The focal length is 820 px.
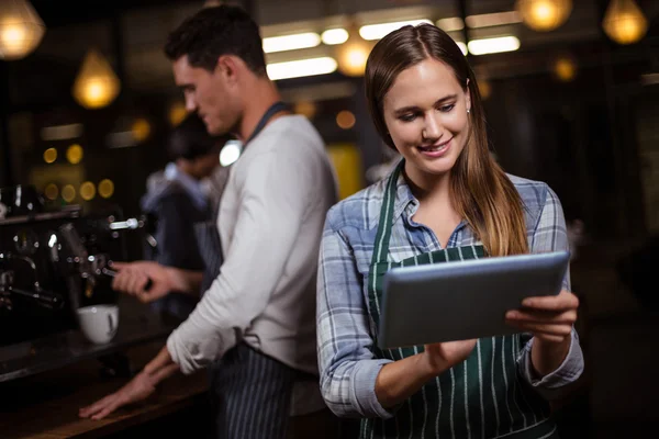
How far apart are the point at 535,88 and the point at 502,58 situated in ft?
1.07

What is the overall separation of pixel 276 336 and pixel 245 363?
0.34 ft

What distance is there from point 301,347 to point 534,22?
418 cm

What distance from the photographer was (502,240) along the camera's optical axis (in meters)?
1.49

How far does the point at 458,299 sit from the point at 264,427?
3.23ft

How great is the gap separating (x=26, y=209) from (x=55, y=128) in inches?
222

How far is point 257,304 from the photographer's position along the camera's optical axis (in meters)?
1.96

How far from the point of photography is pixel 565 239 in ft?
5.01

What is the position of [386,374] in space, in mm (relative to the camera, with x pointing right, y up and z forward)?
(96, -264, 1399)

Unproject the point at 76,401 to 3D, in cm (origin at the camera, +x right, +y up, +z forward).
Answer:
(-63, -45, 204)

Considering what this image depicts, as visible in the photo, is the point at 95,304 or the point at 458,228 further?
the point at 95,304

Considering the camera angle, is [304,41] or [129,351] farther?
[304,41]

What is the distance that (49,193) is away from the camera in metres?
7.58

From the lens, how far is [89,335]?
214cm

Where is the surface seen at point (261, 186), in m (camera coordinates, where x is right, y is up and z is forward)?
(-0.16, 0.08, 1.97)

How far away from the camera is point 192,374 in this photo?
7.53ft

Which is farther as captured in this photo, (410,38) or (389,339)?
(410,38)

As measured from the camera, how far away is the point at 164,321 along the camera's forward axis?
2.49 metres

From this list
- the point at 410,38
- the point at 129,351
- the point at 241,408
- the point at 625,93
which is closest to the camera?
the point at 410,38

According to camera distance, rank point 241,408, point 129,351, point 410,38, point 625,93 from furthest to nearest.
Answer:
point 625,93 → point 129,351 → point 241,408 → point 410,38

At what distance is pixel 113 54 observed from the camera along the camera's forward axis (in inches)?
280

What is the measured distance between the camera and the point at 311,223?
2072 mm

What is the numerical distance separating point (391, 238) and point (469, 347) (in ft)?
1.07
